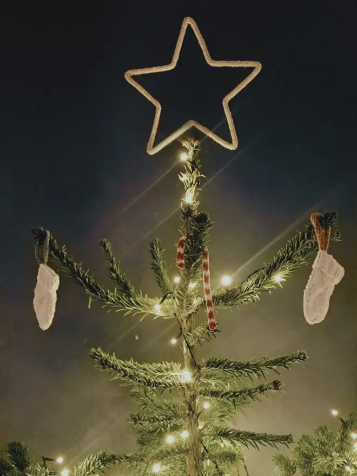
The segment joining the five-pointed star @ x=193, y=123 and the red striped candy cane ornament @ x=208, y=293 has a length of 32.7 cm.
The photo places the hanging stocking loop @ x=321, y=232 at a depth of 84.3 cm.
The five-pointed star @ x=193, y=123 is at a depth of 101.4 cm.
